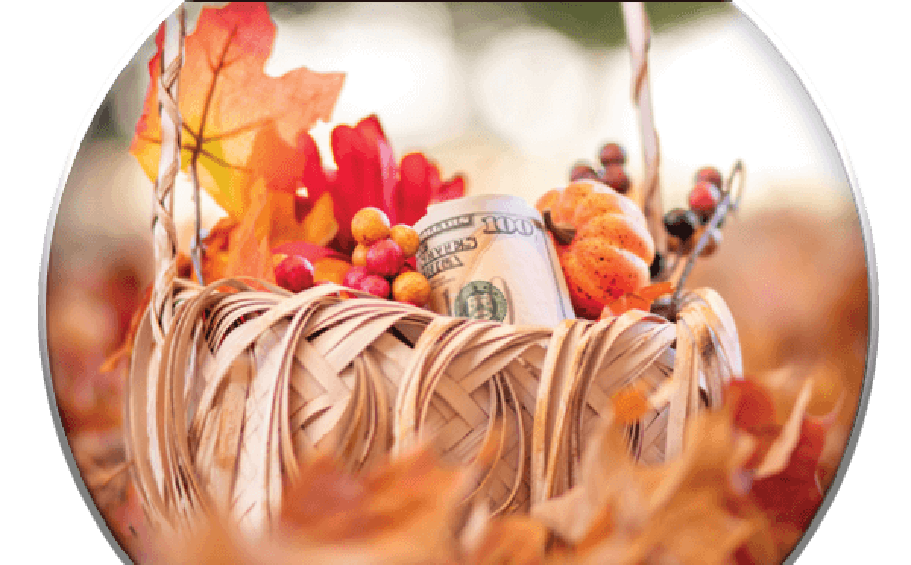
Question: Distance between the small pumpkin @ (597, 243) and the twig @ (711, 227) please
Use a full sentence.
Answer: In the real scene, the small pumpkin @ (597, 243) and the twig @ (711, 227) are separated by 0.048 metres, point to point.

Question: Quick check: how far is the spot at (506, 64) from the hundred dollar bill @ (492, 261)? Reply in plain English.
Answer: Straight-line distance, the spot at (506, 64) to the hundred dollar bill @ (492, 261): 0.107 metres.

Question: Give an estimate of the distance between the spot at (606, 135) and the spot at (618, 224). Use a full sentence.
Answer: The straight-line distance between the spot at (606, 135) and the spot at (618, 224) is 0.060 metres.

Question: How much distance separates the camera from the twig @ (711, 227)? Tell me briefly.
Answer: From the lens, the twig @ (711, 227) is about 0.434 metres away.

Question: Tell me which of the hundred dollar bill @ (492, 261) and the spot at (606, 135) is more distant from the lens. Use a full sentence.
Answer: Out of the hundred dollar bill @ (492, 261) and the spot at (606, 135), the one further from the camera is the spot at (606, 135).

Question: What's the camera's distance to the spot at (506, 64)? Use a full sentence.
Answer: Relative to the camera, the spot at (506, 64) sits at a depth of 0.456 metres.

